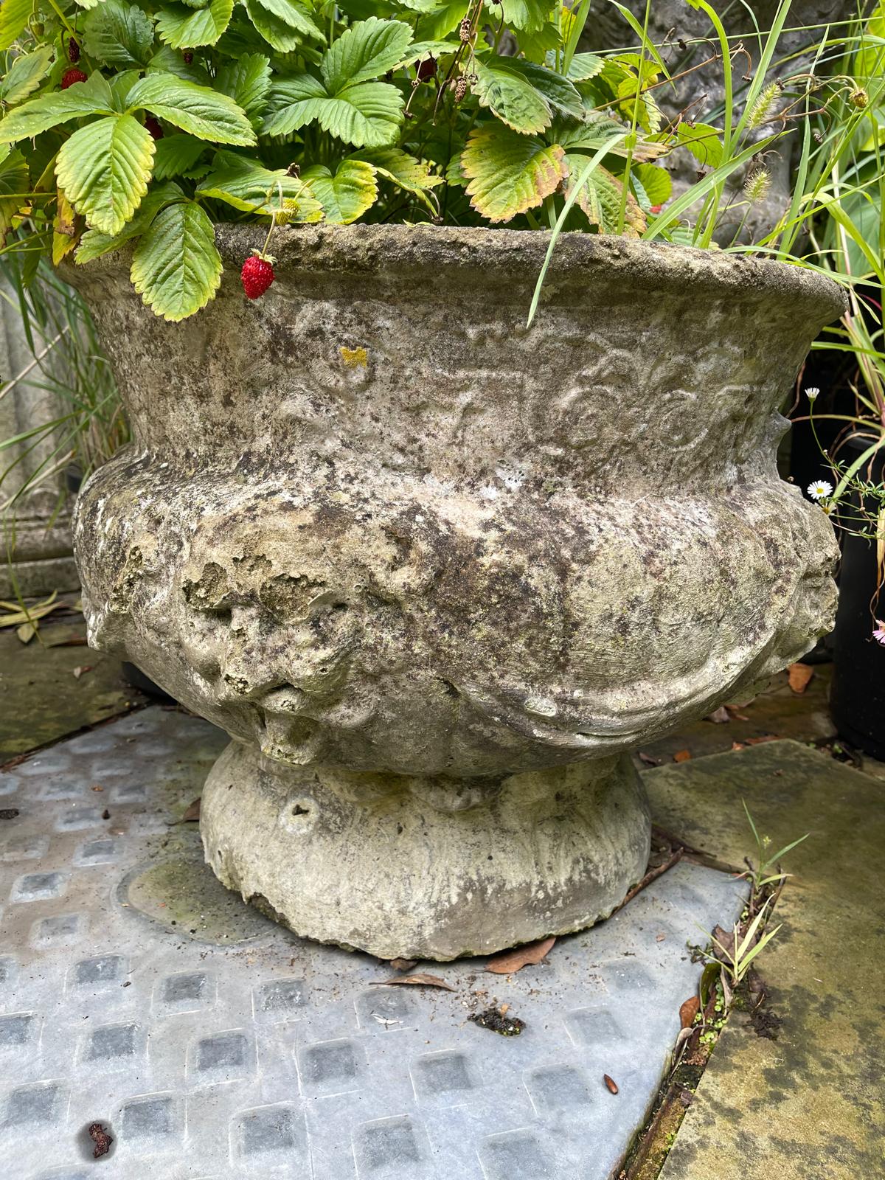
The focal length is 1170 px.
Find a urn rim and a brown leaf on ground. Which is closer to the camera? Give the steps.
Urn rim: at (517, 263), depth ≈ 60.3 cm
Brown leaf on ground: at (414, 981), depth ≈ 76.0 cm
Depths: 60.3 < 76.0
Closer to the camera: urn rim
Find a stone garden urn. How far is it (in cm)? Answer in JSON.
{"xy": [454, 556], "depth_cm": 63.7}
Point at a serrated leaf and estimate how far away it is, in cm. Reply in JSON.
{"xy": [336, 111], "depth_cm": 65.2}
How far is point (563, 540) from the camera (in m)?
0.647
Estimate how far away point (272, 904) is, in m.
0.798
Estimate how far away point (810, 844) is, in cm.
95.1
